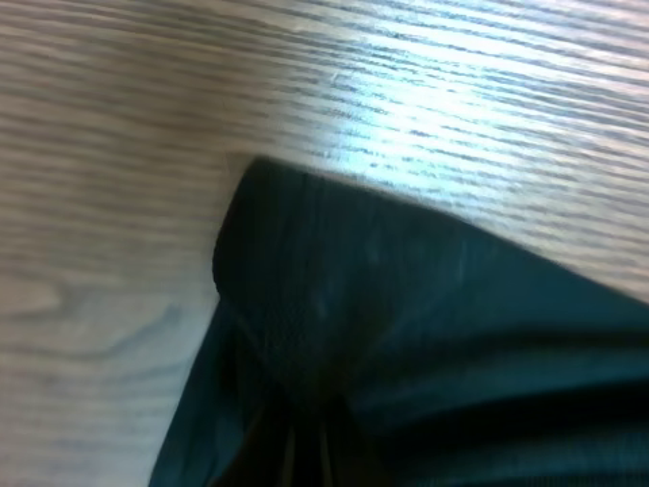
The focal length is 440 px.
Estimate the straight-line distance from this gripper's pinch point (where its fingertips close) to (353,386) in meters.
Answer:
0.058

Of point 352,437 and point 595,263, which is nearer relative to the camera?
point 352,437

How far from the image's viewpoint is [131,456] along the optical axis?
0.161 meters

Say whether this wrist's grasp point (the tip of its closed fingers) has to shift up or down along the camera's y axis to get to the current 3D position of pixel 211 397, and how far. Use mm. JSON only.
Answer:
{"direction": "down", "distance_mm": 19}

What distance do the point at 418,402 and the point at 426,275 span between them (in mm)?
46

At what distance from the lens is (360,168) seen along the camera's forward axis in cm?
13.6

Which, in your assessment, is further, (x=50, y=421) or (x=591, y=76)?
(x=50, y=421)

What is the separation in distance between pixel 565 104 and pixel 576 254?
0.049 metres

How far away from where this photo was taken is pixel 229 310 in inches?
5.60

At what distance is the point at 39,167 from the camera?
0.426 ft

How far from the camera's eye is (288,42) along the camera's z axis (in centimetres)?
12.5

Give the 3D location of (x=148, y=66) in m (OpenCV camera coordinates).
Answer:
(-0.051, -0.051, 0.124)

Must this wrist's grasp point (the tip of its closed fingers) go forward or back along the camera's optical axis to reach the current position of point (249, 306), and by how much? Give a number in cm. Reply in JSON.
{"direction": "forward", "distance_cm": 4.5}

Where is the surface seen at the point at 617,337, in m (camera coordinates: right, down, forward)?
(0.103, 0.033, 0.156)

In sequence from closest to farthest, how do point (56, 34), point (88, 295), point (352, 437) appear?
1. point (352, 437)
2. point (56, 34)
3. point (88, 295)

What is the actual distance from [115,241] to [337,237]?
71 mm

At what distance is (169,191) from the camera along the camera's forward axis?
0.134 meters

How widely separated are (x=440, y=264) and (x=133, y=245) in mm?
99

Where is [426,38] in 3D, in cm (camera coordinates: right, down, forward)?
(2.9, -5.9, 12.7)

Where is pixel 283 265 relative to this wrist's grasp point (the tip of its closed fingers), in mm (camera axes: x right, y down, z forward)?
(-9, -27, 45)

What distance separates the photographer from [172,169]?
0.133m

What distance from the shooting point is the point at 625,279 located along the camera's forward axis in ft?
0.501

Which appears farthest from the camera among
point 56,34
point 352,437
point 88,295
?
point 88,295

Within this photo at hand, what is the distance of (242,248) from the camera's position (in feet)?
0.454

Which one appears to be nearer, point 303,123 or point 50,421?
point 303,123

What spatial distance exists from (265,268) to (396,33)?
8.0 cm

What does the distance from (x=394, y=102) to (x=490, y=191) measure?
42 millimetres
